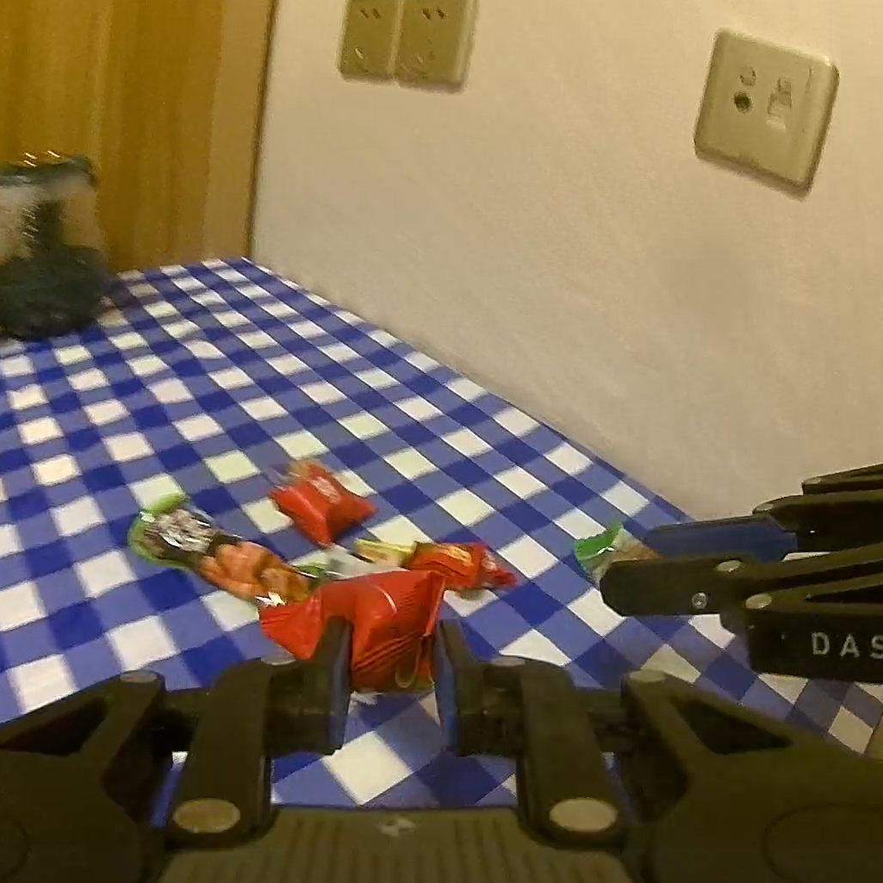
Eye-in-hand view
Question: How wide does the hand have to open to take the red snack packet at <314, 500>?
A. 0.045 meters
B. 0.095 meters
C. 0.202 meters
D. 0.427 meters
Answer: A

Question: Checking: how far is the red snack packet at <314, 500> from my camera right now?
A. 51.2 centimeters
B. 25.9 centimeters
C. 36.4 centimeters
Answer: C

